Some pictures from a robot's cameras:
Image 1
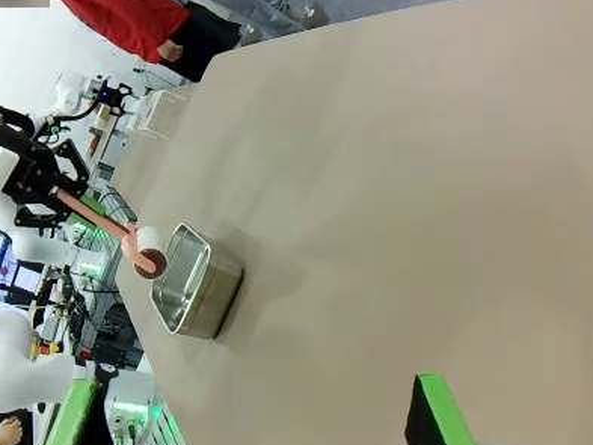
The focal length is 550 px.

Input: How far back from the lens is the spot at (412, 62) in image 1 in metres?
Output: 0.555
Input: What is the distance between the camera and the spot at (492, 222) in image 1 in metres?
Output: 0.391
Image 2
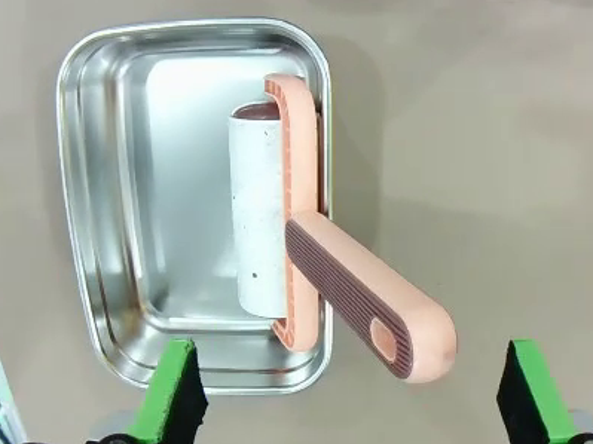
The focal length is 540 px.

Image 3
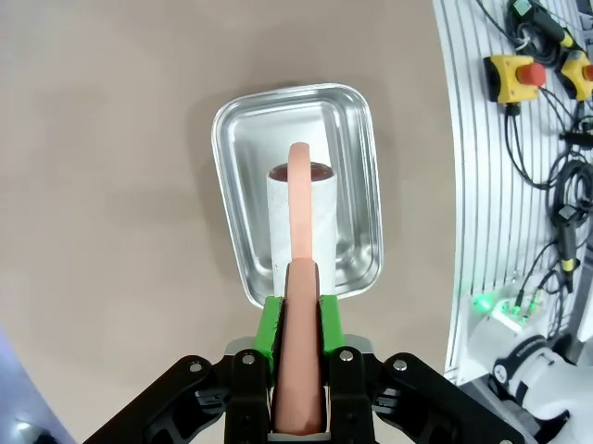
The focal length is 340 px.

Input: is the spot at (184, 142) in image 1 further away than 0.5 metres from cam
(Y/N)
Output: Y
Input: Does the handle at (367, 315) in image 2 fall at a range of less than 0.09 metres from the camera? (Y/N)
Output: N
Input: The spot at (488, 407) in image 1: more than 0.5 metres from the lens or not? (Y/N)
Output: N
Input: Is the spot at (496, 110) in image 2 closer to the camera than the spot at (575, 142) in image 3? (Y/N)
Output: Y
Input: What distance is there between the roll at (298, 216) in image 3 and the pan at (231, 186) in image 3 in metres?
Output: 0.109
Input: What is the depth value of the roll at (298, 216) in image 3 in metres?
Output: 0.172
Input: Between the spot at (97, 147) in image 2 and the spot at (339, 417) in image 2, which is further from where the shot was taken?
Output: spot at (339, 417) in image 2
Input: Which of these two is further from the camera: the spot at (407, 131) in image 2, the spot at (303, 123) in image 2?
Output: spot at (407, 131) in image 2
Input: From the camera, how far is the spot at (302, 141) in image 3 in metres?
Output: 0.308
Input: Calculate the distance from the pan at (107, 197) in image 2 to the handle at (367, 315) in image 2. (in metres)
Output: 0.179
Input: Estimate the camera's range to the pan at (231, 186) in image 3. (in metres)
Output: 0.264
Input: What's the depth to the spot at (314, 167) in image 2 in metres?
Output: 0.231
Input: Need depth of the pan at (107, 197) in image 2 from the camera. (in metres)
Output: 0.282
